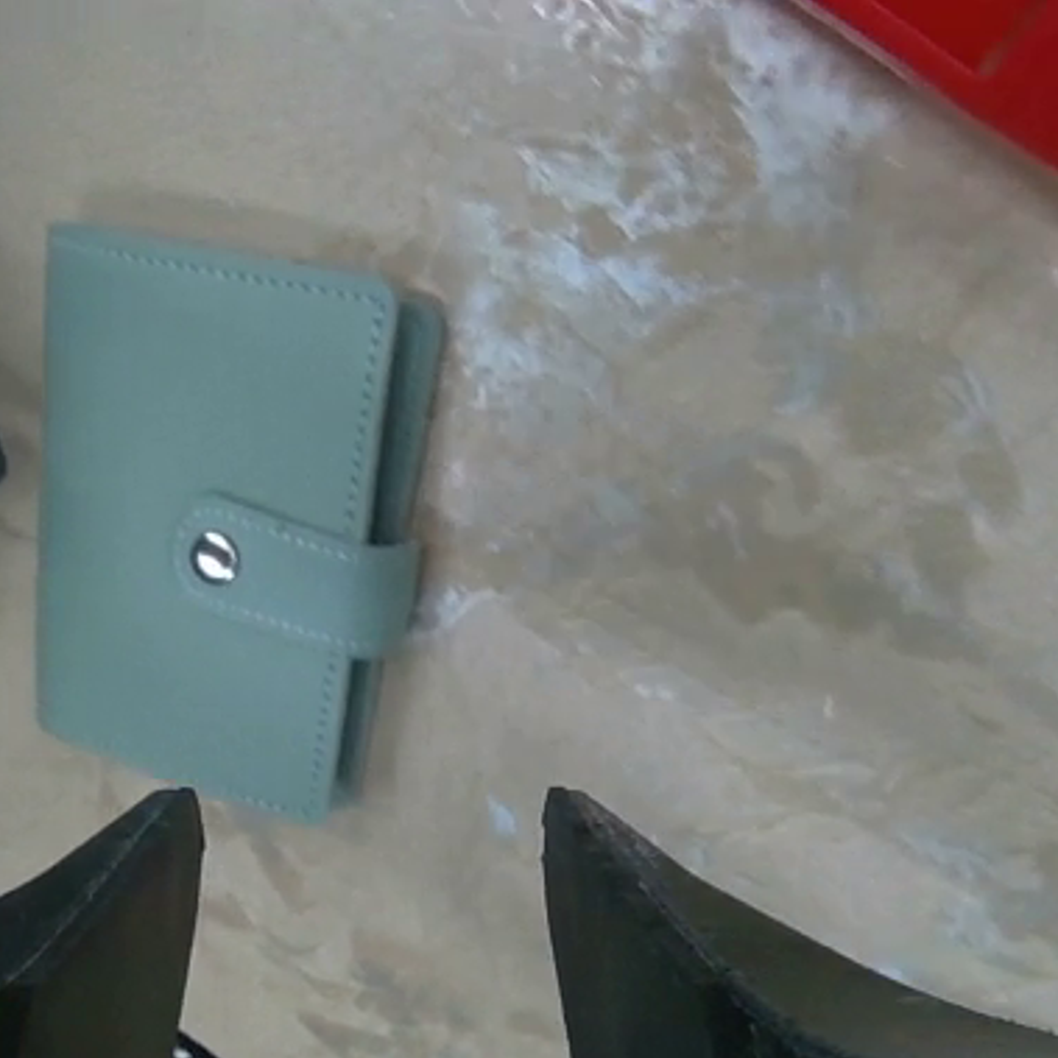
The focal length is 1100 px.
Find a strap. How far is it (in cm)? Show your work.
Position in the image: (294, 582)
Opposite edges: (174, 549), (410, 606)
Span in the image = √((410 − 174)² + (606 − 549)²) = 243 px
Physical span ≈ 4.6 cm
Depth = focal length × physical span / span in the image = 1100 × 4.6 / 243 = 20.8 cm
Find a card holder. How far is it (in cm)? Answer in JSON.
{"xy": [238, 400], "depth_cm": 19.4}
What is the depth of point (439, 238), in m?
0.186
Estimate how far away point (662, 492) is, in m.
0.185
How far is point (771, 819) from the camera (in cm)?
19.6
